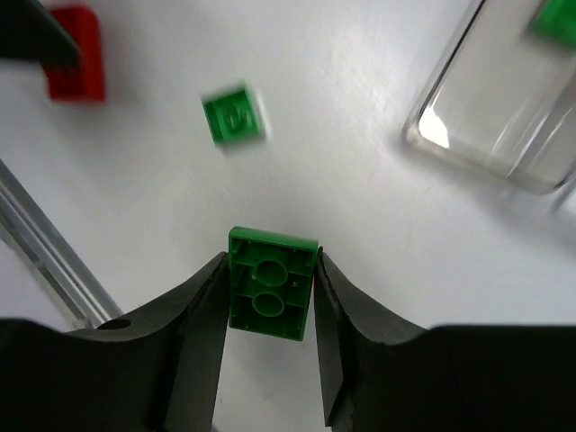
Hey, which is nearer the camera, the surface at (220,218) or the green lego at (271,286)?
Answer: the green lego at (271,286)
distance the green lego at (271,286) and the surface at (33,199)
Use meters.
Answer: 0.263 meters
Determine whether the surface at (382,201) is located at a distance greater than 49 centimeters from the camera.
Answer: no
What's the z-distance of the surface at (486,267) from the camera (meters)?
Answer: 0.238 meters
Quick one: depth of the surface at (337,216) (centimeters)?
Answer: 25.1 centimeters
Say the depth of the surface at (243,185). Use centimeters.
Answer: 25.9 centimeters
